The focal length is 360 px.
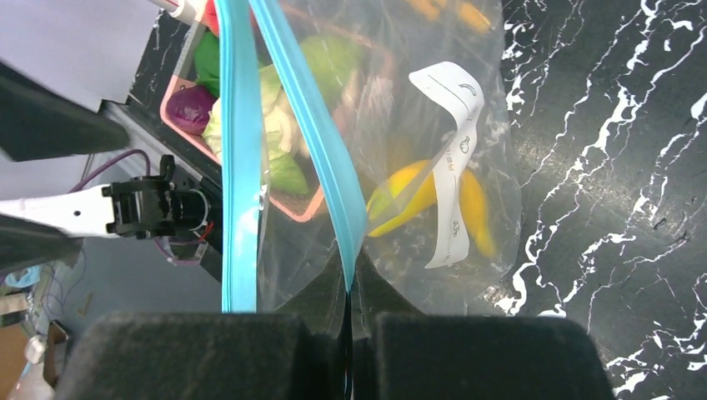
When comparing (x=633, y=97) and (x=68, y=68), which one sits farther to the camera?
(x=68, y=68)

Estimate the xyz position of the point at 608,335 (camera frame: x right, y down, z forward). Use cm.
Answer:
(25.6, 13.3, 36.0)

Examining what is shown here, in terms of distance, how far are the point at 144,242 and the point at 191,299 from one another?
14.9 centimetres

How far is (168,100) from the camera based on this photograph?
19.17 inches

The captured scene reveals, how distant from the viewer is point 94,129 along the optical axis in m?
0.207

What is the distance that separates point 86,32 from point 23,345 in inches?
28.52

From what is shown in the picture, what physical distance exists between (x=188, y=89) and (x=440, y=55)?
0.364 m

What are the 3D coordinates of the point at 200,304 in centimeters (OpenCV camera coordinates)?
(-25.3, 16.6, 59.2)

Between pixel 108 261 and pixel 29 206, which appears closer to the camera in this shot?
pixel 29 206

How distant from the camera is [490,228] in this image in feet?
0.969

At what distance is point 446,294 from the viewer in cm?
27.7

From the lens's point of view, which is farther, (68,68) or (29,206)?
(68,68)

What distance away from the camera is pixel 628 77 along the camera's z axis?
35.2cm

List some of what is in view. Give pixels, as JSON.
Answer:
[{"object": "teal-blue zipper", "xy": [310, 133]}]

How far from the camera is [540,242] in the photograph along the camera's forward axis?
1.264 feet

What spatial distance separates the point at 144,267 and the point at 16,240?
0.568 meters

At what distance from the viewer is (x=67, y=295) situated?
75.2 centimetres

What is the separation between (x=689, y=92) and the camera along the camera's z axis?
0.333 m
